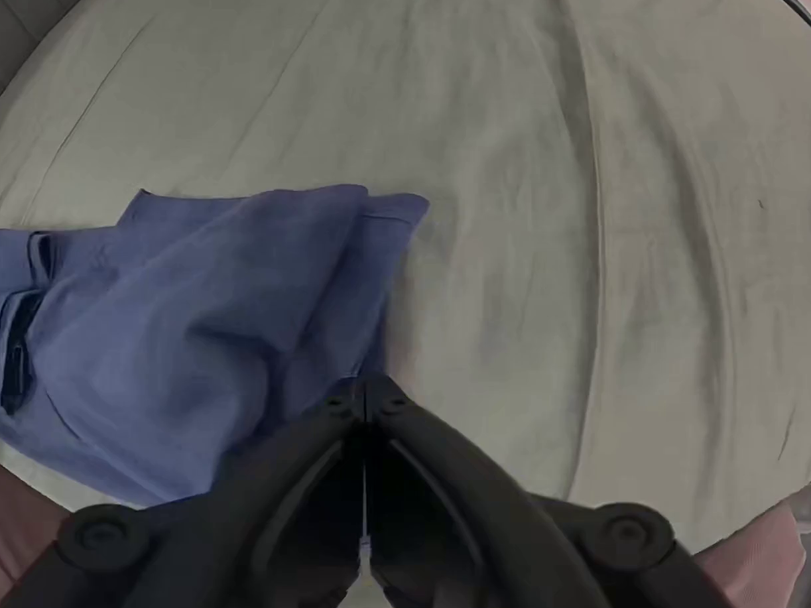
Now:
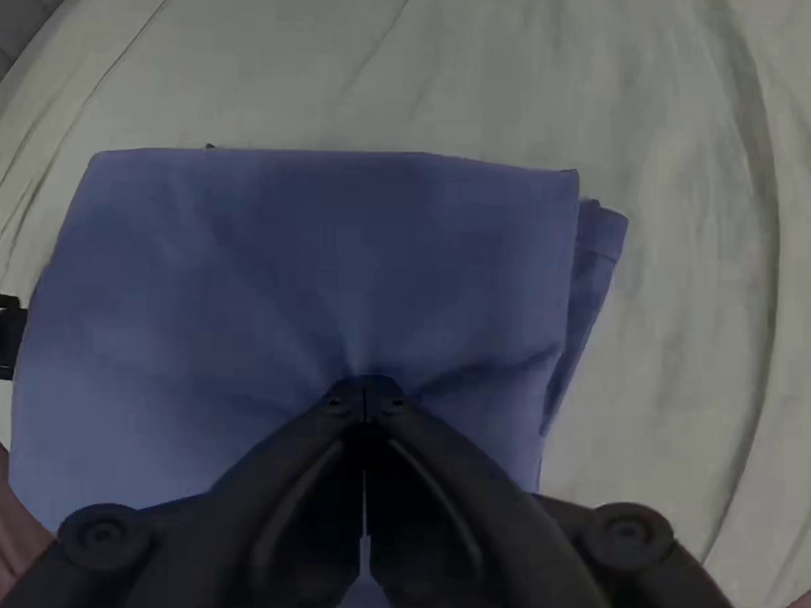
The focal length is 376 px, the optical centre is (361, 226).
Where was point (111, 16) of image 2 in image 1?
[60, 91]
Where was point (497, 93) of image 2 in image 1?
[346, 127]
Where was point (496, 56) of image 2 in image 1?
[348, 98]
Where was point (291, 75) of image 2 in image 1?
[202, 135]
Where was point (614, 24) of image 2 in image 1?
[450, 50]
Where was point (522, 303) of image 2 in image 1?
[356, 272]
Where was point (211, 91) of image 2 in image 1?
[145, 153]
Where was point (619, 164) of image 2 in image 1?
[439, 162]
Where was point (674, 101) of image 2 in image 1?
[496, 102]
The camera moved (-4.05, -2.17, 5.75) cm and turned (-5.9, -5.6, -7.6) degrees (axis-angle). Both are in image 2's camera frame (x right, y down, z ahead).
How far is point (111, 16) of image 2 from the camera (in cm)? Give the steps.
Match in image 1: (60, 91)
Lens distortion: too large to triangulate
Depth by eye ≈ 34.7 cm
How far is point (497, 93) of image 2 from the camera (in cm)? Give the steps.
Match in image 1: (346, 127)
Lens distortion: too large to triangulate
Depth by eye ≈ 15.9 cm
